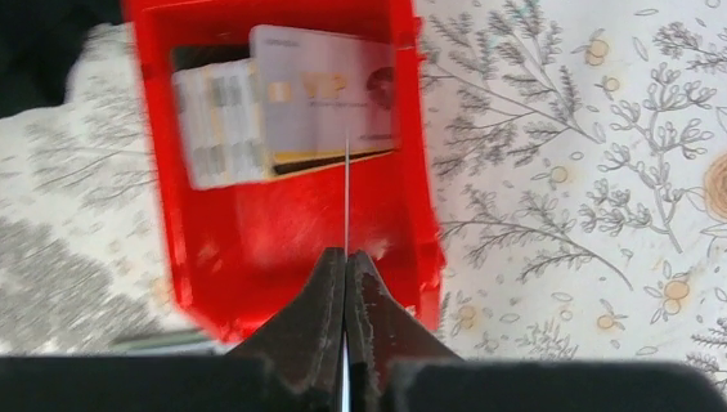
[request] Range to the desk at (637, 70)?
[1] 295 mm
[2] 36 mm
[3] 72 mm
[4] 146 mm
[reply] [1]
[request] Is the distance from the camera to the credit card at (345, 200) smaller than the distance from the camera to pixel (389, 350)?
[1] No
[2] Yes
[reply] [1]
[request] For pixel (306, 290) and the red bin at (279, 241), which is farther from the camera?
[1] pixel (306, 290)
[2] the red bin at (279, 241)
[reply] [2]
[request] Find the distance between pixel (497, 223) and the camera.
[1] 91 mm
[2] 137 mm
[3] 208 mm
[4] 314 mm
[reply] [4]
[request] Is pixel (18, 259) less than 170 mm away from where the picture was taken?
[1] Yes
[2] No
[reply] [2]
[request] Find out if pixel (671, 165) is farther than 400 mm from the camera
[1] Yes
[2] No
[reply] [2]
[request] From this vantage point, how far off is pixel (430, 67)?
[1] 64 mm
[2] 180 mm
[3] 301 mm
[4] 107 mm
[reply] [3]
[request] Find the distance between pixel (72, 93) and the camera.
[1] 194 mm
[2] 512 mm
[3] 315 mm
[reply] [3]
